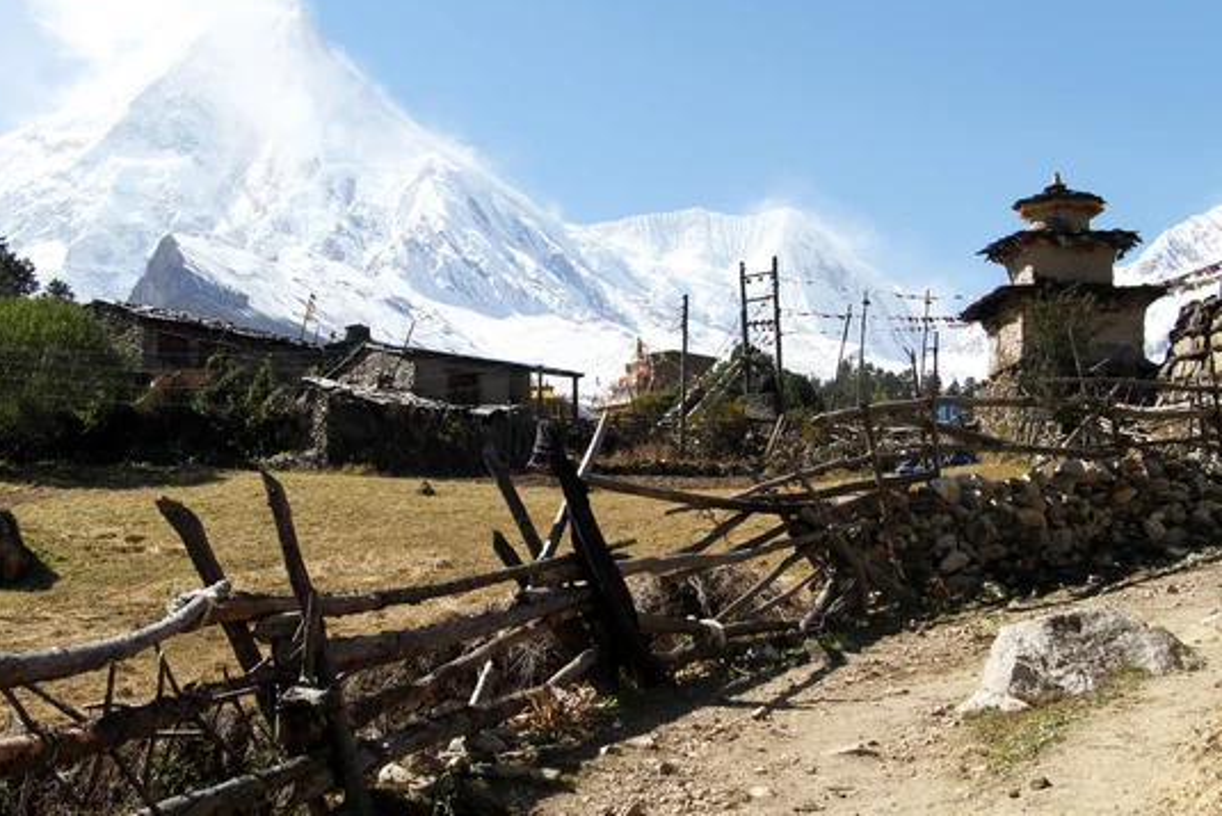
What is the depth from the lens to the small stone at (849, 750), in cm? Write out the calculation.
Edges: (826, 753), (877, 750)
Real span across the line of sight: about 27.6 cm
Span in pixels = sqrt((877 - 826)^2 + (753 - 750)^2) = 51 px
Focal length: about 1130 px
Distance from the camera = focal length * real span / span in pixels = 1130 * 27.6 / 51 = 611.5 cm
